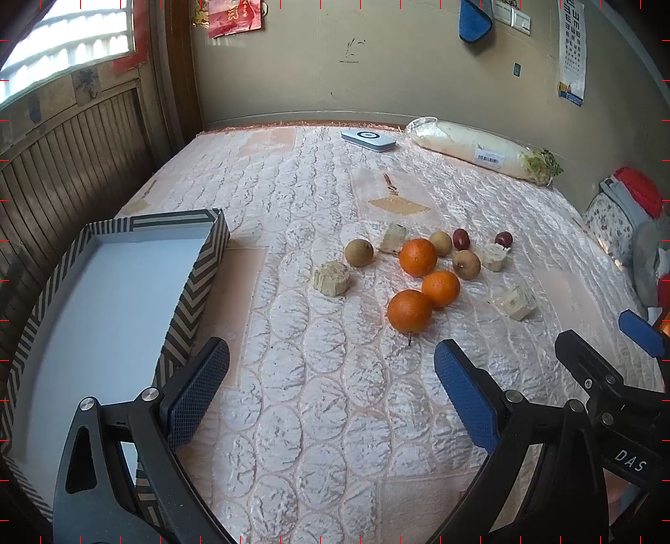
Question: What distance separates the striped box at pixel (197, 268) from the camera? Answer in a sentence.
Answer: The distance between the camera and the striped box at pixel (197, 268) comes out to 180 mm.

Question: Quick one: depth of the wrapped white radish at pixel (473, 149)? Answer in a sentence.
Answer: From where the picture was taken, the wrapped white radish at pixel (473, 149) is about 377 mm away.

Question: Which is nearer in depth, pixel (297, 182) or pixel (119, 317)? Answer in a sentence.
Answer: Of pixel (119, 317) and pixel (297, 182), the one nearer the lens is pixel (119, 317).

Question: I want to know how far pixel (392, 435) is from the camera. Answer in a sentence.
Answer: Judging by eye, pixel (392, 435) is 135 mm from the camera.

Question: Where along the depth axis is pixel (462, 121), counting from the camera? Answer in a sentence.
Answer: The picture puts pixel (462, 121) at a depth of 657 mm.

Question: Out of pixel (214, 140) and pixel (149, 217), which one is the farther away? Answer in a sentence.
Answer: In this photo, of pixel (214, 140) and pixel (149, 217), the more distant one is pixel (214, 140).

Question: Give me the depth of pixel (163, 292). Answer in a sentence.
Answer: The distance between the camera and pixel (163, 292) comes out to 201 mm.

